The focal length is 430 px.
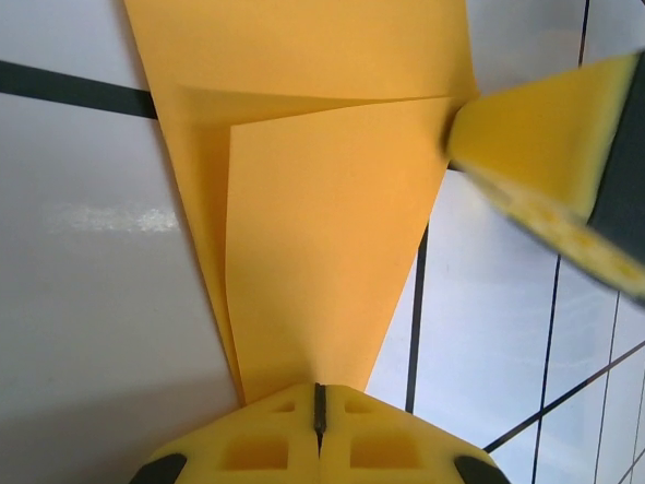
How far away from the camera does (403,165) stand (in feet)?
0.352

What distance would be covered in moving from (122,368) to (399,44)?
0.091 meters

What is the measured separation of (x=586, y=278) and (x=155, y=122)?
21.6cm

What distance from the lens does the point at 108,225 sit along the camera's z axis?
6.4cm

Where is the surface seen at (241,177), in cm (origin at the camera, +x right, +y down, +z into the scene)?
(-1.5, -1.2, 7.8)

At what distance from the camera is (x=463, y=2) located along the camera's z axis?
0.387 ft

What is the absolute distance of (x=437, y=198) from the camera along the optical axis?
12.0 centimetres

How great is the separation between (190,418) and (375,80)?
8.1 centimetres

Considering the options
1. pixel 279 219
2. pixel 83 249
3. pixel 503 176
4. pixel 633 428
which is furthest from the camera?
pixel 633 428

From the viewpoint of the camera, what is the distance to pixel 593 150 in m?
0.091

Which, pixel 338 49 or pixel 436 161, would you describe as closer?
pixel 338 49

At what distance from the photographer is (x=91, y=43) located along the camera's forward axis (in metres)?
0.060

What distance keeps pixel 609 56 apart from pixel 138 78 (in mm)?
219

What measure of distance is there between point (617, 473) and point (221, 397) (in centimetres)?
34.3

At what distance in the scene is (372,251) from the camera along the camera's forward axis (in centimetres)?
10.3

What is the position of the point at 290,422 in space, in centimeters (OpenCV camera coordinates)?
(-0.5, 3.1, 7.4)

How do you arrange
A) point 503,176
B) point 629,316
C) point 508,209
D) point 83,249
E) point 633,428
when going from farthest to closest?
point 633,428, point 629,316, point 508,209, point 503,176, point 83,249

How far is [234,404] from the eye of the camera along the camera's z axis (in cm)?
8.2

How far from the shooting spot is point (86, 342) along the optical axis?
0.208ft

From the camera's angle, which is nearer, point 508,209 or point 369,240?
point 369,240

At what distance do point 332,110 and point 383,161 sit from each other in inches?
0.75

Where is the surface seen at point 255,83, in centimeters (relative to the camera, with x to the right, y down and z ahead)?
(-1.2, -2.9, 7.8)

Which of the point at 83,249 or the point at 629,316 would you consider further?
the point at 629,316
